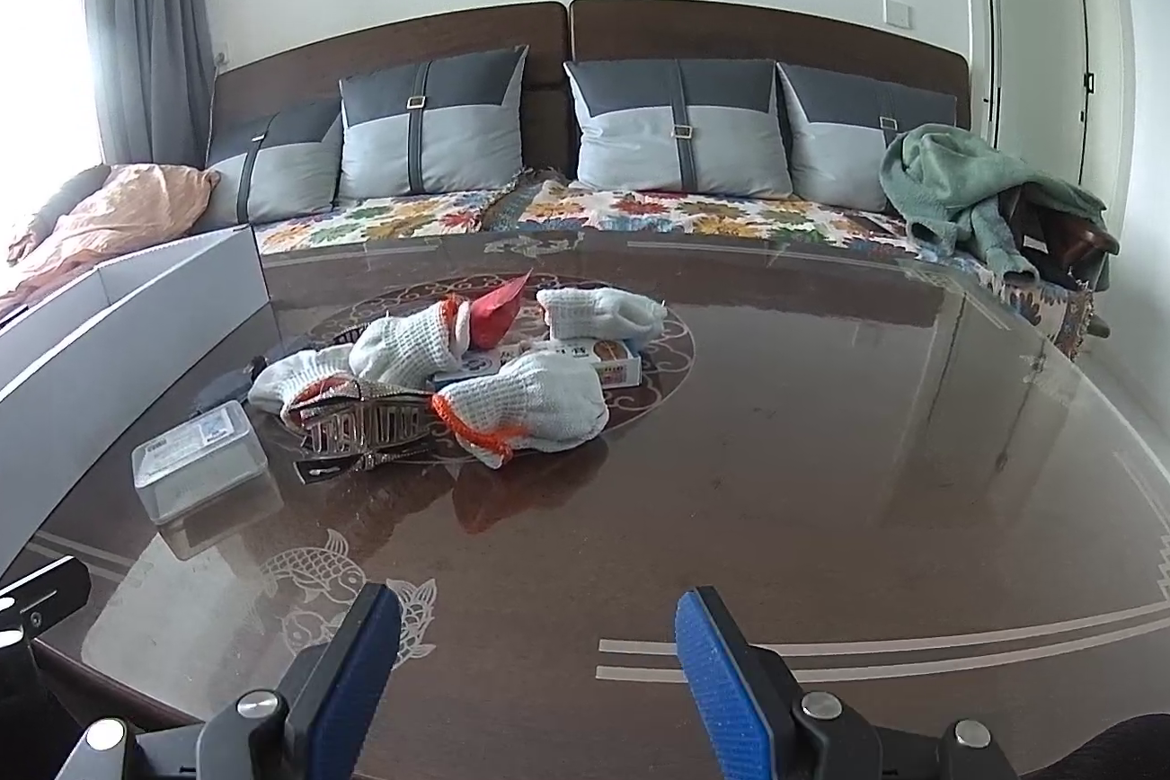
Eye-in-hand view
[request] For a two-finger grasp, how wide is the white knit glove at pixel x=545, y=398, in centimetres?
[reply] Around 5.1 cm
[request] What's the camera depth reading for the red packet, in centimetres?
[reply] Around 35.5 cm
[request] What's the camera depth reading for the white knit glove at pixel x=545, y=398, in centimetres?
[reply] Around 30.4 cm
